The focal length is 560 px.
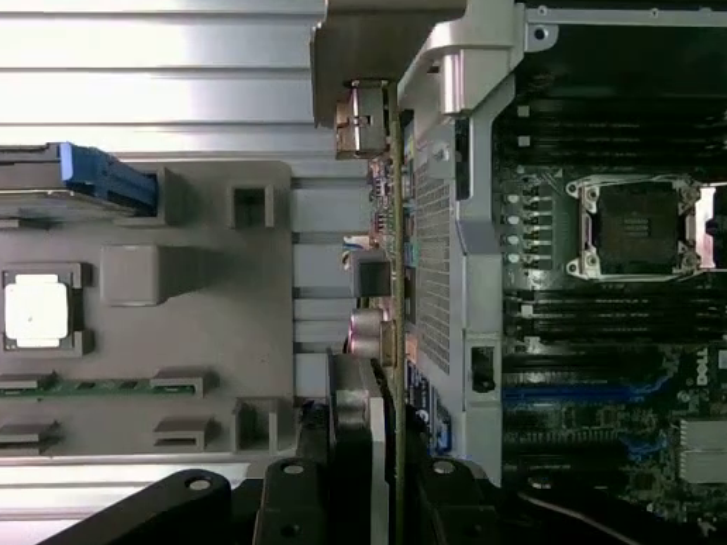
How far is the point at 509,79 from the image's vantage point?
253 millimetres

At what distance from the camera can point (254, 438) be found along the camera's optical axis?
1.226ft

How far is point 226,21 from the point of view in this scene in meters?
0.390

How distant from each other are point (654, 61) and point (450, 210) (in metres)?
0.149

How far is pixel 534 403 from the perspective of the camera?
0.399 m

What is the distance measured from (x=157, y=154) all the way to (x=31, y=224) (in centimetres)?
9.7

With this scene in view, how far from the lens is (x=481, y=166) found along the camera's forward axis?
0.254m

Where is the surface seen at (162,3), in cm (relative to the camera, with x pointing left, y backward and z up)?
(14.5, -38.6, 19.4)

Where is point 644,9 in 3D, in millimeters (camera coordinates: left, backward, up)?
(-123, -243, 115)

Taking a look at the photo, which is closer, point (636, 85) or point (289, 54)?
point (636, 85)

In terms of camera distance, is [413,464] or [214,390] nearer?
[413,464]

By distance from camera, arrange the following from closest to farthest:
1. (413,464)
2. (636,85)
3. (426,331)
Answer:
(413,464) → (426,331) → (636,85)

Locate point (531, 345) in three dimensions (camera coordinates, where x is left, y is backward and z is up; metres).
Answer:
(-0.117, -0.396, -0.051)

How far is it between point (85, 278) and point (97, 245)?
2.4cm

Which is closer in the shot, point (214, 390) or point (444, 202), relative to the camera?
point (444, 202)

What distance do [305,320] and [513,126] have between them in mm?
200

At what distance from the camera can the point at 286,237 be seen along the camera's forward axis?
1.296 ft

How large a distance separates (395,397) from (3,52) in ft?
1.352

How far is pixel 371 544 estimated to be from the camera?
118mm

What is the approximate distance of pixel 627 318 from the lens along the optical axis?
0.401 m

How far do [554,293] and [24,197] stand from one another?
0.330m

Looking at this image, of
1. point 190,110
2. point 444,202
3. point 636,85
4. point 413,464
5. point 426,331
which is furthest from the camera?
point 190,110

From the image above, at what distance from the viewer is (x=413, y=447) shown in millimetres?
122
